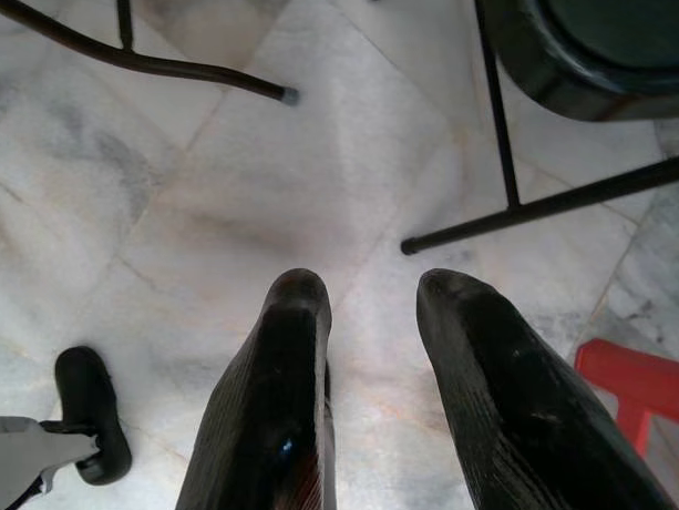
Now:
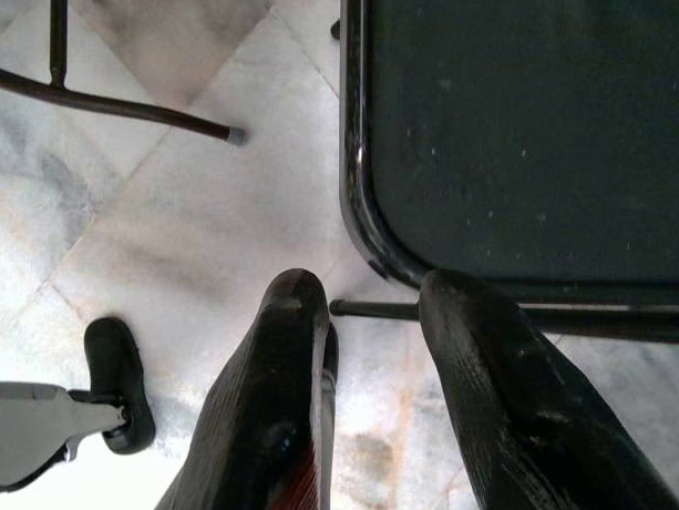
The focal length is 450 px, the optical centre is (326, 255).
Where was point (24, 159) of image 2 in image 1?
[82, 142]
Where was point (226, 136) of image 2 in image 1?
[281, 96]
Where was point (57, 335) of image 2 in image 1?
[131, 308]
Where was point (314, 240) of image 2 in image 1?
[375, 186]
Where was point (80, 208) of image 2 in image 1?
[142, 183]
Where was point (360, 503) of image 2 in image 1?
hidden
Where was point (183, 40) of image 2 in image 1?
[225, 15]
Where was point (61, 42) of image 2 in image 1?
[127, 11]
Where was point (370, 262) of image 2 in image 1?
[538, 80]
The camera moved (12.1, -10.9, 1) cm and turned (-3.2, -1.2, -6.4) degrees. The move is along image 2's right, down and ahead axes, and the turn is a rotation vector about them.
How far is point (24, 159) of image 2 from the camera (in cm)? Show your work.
Match in image 1: (82, 142)
Lens distortion: small
With the camera's turn undone = (82, 142) rotated by (3.2, 1.2, 6.4) degrees = (105, 90)
Parallax in x = 105 - 24 = 81 px
Pixels from centre = 105 - 326 = -221 px
Depth = (focal length * move right - pixels from centre * move ahead) / parallax = (450 * 12.1 - (-221) * 1) / 81 = (5445 - (-221)) / 81 = 5666 / 81 = 70.0 cm
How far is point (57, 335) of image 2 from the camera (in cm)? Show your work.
Match in image 1: (131, 308)
Lens distortion: small
With the camera's turn undone = (131, 308) rotated by (3.2, 1.2, 6.4) degrees = (140, 261)
Parallax in x = 140 - 57 = 83 px
Pixels from centre = 140 - 326 = -186 px
Depth = (focal length * move right - pixels from centre * move ahead) / parallax = (450 * 12.1 - (-186) * 1) / 83 = (5445 - (-186)) / 83 = 5631 / 83 = 67.8 cm
